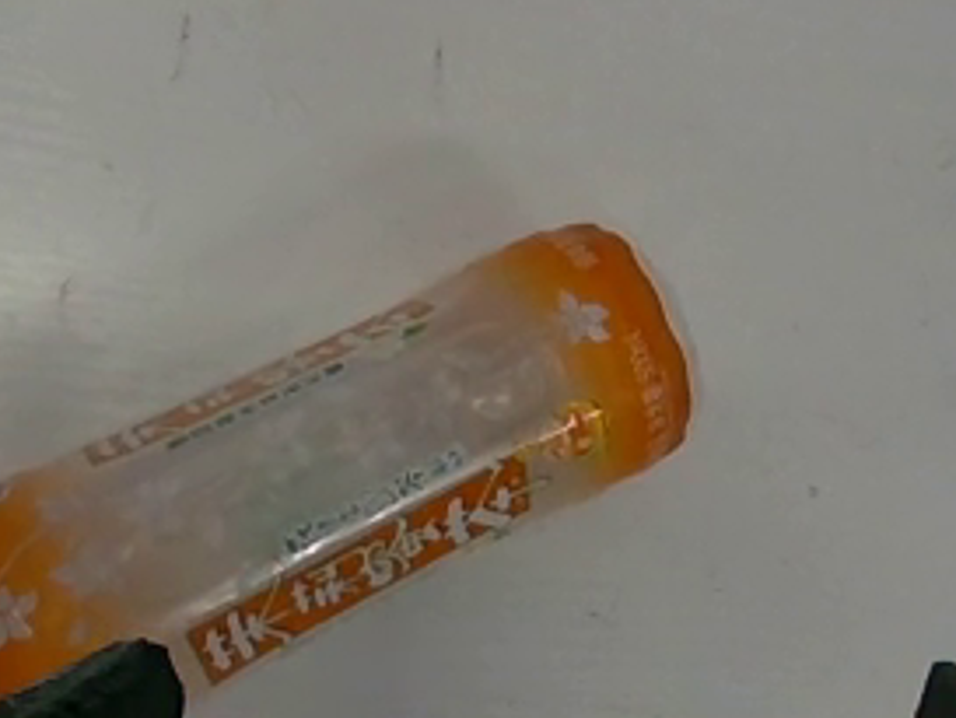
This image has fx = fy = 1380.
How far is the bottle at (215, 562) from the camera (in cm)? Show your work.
Actual size ≈ 5.8 cm
Opposite edges: (149, 418), (261, 659)
Size in the image = √((261 − 149)² + (659 − 418)²) = 266 px
Depth = focal length × actual size / size in the image = 1380 × 5.8 / 266 = 30.1 cm
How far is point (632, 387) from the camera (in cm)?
31.2
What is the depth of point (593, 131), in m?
0.371
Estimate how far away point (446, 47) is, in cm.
35.3
